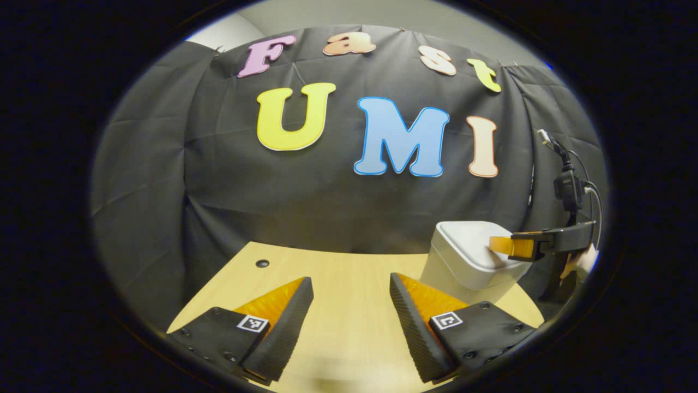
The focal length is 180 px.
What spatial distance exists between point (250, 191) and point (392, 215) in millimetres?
591

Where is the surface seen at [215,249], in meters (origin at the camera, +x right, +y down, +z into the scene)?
(-0.747, 0.318, 0.724)

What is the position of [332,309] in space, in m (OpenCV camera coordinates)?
(-0.052, 0.388, 0.436)

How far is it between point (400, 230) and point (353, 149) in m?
0.41

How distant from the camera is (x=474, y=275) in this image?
0.664 feet

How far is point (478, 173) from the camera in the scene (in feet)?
1.86

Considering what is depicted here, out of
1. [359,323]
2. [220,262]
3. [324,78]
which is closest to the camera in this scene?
[359,323]

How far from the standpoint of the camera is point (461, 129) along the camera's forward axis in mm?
561

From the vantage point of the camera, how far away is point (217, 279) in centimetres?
44.1

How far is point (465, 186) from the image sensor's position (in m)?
0.61

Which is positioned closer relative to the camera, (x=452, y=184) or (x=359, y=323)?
(x=359, y=323)

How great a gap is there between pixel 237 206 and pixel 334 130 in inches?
21.70

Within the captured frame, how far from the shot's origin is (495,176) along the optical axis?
1.872 feet

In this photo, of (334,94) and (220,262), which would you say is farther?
(220,262)

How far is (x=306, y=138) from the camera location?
1.926ft

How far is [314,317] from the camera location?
0.40 meters

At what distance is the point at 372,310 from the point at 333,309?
123mm

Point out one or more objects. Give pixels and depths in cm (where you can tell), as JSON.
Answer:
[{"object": "white desktop bin", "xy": [463, 262]}, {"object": "light wooden table", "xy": [338, 273], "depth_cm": 61.5}]
